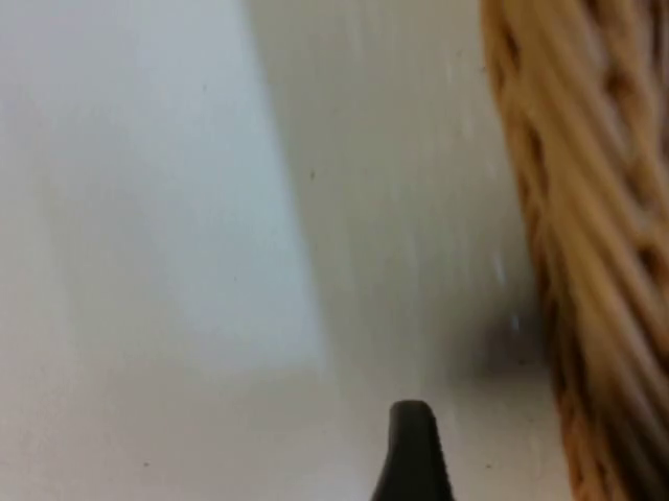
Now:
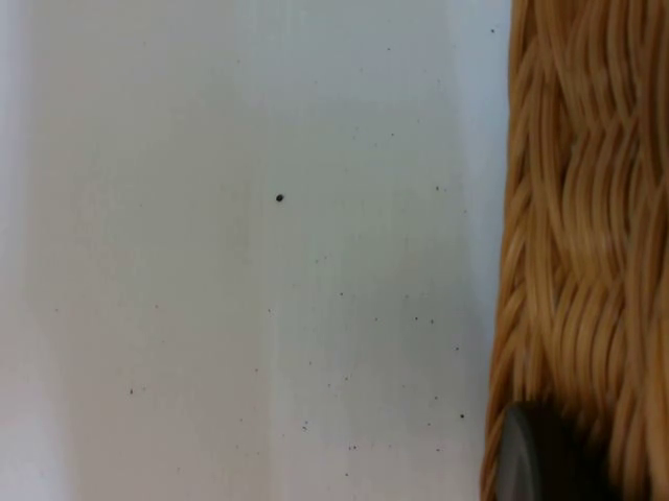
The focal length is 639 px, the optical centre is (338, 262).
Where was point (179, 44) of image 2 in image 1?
out of view
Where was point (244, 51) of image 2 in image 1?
out of view
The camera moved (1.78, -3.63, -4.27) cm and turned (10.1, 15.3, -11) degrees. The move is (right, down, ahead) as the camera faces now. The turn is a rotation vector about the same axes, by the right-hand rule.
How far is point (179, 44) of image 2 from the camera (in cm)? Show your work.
Match in image 1: out of view, so can't triangulate
Depth by eye ≈ 19.3 cm
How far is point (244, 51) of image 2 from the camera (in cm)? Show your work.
Match in image 1: out of view, so can't triangulate
Depth by eye ≈ 20.3 cm
